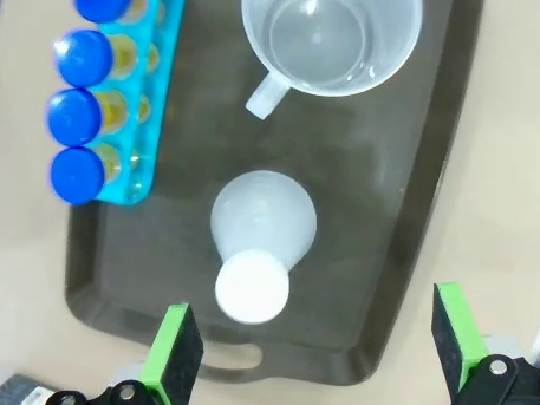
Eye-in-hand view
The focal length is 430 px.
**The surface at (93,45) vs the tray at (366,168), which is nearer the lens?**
Going with the surface at (93,45).

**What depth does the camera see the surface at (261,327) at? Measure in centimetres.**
Approximately 38.0 centimetres.

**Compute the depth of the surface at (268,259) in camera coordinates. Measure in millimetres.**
About 220 millimetres.

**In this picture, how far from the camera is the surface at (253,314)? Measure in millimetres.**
The depth is 220 millimetres.

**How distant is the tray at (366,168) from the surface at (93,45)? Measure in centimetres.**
Just about 22.5 centimetres.

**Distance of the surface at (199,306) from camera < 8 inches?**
no

